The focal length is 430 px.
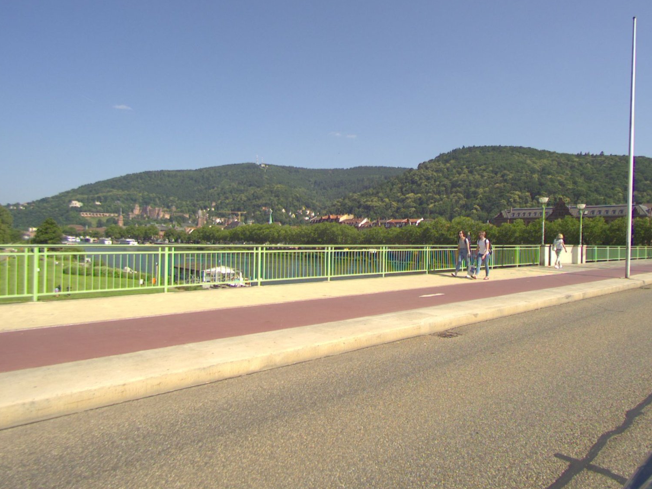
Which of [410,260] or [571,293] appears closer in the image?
[571,293]

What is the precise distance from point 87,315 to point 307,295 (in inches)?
173

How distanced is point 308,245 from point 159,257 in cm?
421

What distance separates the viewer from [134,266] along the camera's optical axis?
29.9ft

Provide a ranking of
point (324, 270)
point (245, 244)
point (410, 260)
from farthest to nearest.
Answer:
point (410, 260)
point (324, 270)
point (245, 244)

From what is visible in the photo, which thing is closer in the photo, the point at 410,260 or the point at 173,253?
the point at 173,253

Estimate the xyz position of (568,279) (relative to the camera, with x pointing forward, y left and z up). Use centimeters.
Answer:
(1522, -852, -117)

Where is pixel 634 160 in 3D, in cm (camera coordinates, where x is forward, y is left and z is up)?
(1683, -1201, 316)

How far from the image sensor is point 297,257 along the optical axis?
12.0 meters

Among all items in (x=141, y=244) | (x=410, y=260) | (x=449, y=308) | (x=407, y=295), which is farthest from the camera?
(x=410, y=260)

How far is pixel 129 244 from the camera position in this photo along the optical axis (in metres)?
9.00

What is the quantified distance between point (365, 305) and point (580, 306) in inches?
224

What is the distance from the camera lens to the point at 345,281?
496 inches

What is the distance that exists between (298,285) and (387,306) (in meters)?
3.52

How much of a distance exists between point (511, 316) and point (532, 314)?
689mm

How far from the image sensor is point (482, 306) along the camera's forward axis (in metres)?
8.81

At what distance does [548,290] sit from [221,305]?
8774 mm

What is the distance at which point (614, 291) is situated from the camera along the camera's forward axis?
44.3ft

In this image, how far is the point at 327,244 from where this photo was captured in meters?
12.7

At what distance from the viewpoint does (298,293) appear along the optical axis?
980 cm

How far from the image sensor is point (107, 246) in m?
8.74

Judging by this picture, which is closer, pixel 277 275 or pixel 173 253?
pixel 173 253

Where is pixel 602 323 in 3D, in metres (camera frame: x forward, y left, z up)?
(8.15, -5.20, -1.42)
